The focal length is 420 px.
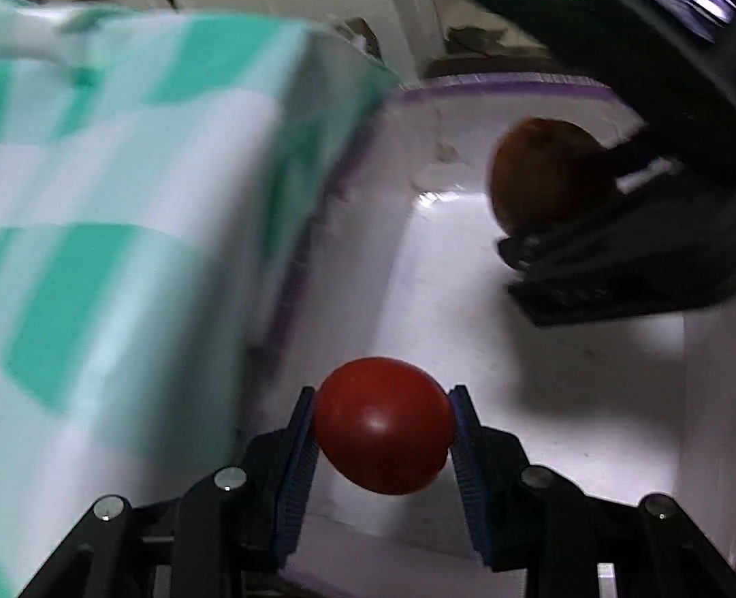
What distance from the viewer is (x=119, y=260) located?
9.8 centimetres

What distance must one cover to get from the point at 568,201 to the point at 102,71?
10.05 inches

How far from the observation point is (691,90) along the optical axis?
5.8 cm

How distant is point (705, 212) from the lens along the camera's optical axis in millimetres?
69

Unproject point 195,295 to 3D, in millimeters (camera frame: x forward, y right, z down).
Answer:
(106, -46, -1)

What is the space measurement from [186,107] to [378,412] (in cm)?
11.9

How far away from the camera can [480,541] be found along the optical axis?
0.068 m

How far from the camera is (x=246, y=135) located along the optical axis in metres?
0.120

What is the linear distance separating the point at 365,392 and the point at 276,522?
0.137 ft

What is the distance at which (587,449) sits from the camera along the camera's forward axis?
24.7 centimetres

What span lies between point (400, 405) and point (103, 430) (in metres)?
0.073

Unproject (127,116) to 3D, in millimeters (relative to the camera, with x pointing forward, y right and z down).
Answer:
(145, -103, -76)

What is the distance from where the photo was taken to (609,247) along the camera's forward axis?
0.098m

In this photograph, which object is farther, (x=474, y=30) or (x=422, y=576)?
(x=474, y=30)

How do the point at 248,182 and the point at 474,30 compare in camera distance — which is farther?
the point at 474,30

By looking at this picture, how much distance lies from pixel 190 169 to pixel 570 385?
274 mm

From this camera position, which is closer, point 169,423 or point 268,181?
point 169,423

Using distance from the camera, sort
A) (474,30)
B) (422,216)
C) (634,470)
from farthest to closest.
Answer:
(474,30), (422,216), (634,470)

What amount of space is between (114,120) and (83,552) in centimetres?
16.9

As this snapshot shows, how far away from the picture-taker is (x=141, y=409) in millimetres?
89

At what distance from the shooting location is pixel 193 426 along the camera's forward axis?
10.7 cm

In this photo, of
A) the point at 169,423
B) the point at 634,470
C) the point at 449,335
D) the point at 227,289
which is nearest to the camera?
the point at 169,423

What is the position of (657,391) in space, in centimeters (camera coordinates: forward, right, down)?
(24.6, 20.8, 6.8)
